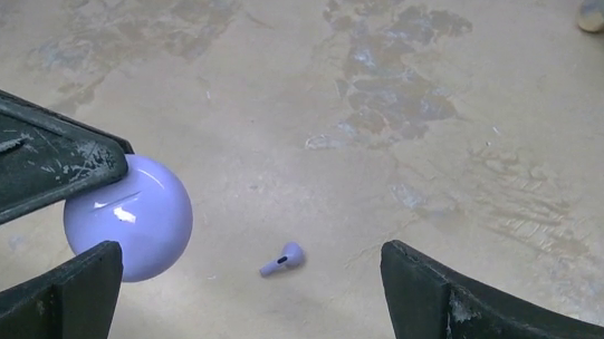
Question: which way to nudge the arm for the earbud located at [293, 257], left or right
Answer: right

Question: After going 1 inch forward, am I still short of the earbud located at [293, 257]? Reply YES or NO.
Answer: YES

